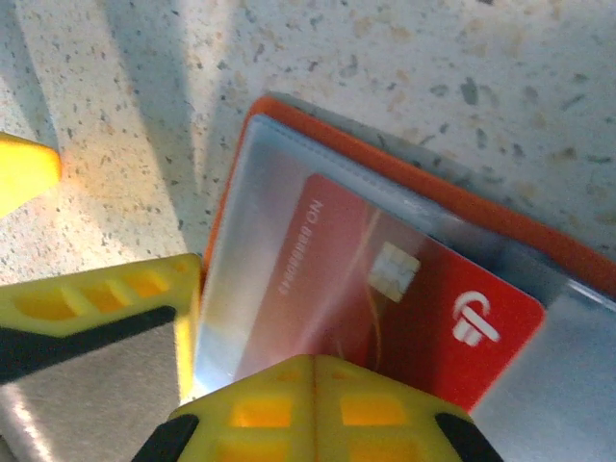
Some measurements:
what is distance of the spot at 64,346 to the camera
approx. 2.7 in
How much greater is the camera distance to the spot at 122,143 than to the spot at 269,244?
approx. 1.4 in
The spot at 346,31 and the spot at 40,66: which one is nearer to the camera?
the spot at 346,31
